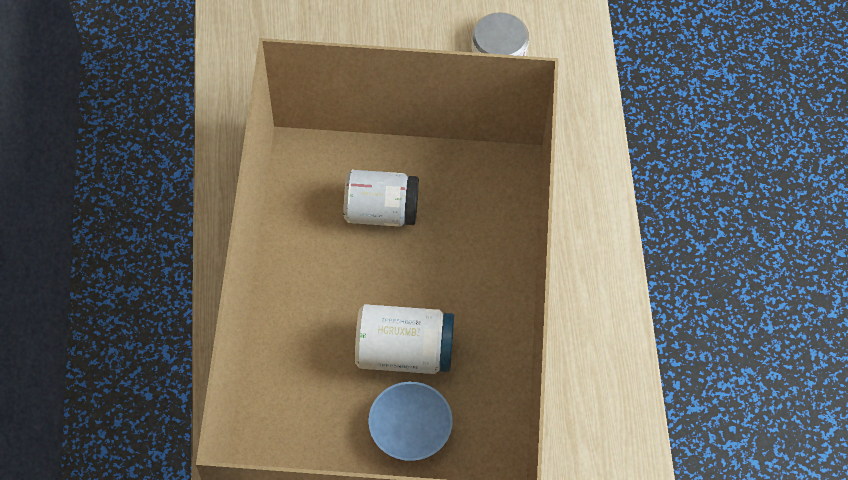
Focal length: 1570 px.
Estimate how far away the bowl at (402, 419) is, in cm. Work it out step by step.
Real size: about 10.9 cm
Edge pixels: (369, 415), (451, 426)
Apparent size = sqrt((451 - 369)^2 + (426 - 415)^2) = 83 px
Distance from the camera = focal length * real size / apparent size = 1570 * 10.9 / 83 = 206.2 cm
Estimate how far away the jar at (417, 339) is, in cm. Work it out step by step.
Real size: about 12.4 cm
Edge pixels: (356, 336), (451, 342)
Apparent size = sqrt((451 - 356)^2 + (342 - 336)^2) = 95 px
Distance from the camera = focal length * real size / apparent size = 1570 * 12.4 / 95 = 204.9 cm
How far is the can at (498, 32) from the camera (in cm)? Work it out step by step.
Real size: about 8.3 cm
Edge pixels: (472, 31), (528, 35)
Apparent size = sqrt((528 - 472)^2 + (35 - 31)^2) = 56 px
Distance from the camera = focal length * real size / apparent size = 1570 * 8.3 / 56 = 232.7 cm
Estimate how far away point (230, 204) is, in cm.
223.4
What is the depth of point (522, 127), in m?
2.243
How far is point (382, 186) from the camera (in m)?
2.161
